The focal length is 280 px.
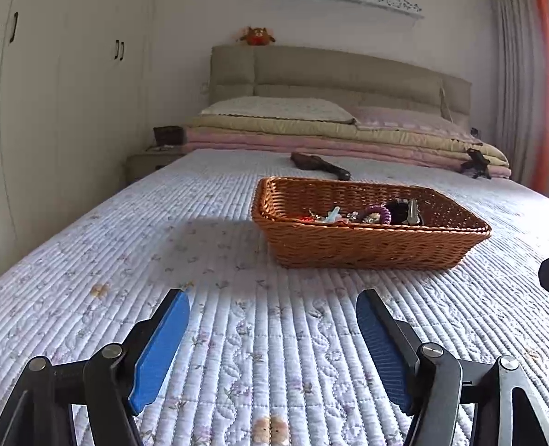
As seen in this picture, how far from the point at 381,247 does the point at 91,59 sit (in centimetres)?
157.6

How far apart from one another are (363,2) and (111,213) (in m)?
2.075

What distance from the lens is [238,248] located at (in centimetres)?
34.1

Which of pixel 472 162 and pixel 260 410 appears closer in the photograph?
pixel 260 410

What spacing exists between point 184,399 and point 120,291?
0.449 feet

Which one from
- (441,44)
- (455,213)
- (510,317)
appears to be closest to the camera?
(510,317)

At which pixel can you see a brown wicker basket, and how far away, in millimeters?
(372, 243), 271 millimeters

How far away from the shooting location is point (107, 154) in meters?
1.397

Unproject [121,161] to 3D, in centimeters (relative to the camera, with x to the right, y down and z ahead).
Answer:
(-95.4, -37.7, 155.6)

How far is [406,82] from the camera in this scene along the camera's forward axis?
1.611 meters

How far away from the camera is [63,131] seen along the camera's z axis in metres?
0.986

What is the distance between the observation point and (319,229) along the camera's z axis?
0.833 ft

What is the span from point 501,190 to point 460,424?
3.710 feet

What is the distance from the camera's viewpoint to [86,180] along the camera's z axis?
1224 mm

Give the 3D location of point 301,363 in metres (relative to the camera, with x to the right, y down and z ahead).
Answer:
(0.019, 0.099, 0.183)

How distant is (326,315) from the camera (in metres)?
0.234

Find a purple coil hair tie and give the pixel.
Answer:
[377, 214]

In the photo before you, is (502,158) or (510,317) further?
(502,158)

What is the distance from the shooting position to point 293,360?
0.607ft
